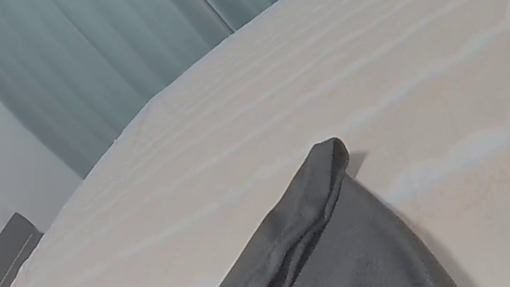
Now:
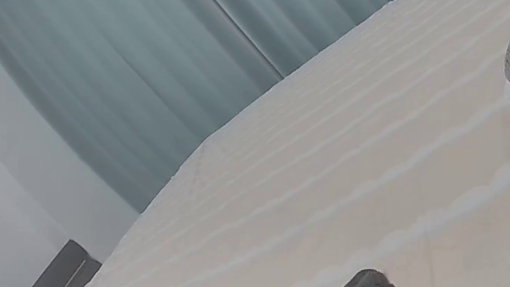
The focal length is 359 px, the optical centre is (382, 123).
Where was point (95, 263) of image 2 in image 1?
[39, 236]
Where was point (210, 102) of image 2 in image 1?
[159, 62]
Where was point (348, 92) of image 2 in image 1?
[304, 37]
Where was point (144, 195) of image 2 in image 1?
[88, 162]
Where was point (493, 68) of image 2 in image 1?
out of view
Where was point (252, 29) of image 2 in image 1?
out of view
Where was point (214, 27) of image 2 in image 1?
out of view
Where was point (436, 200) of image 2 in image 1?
[424, 148]
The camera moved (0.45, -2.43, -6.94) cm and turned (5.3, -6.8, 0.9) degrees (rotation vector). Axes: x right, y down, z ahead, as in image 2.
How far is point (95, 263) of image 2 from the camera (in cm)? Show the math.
Match in image 1: (39, 236)
Lens distortion: too large to triangulate
Depth ≈ 179.2 cm
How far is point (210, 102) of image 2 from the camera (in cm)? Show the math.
Match in image 1: (159, 62)
Lens distortion: too large to triangulate
Depth ≈ 174.7 cm
